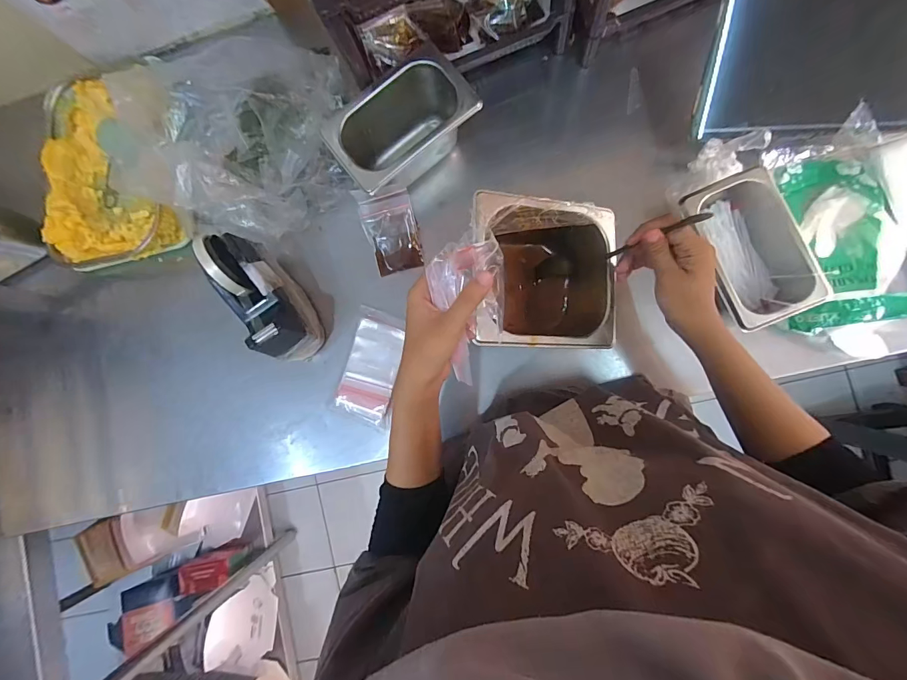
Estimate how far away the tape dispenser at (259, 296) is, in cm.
51.5
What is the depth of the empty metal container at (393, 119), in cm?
50.7
